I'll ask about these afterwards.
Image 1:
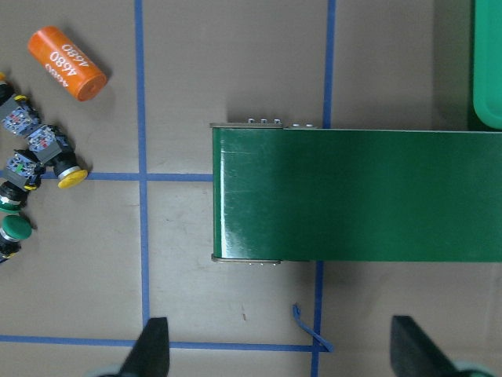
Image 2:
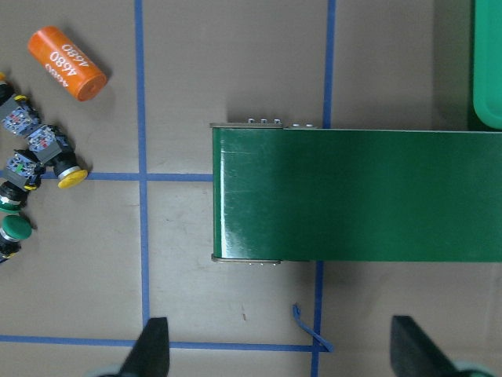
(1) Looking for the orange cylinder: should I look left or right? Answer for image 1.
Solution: left
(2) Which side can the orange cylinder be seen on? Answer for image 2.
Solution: left
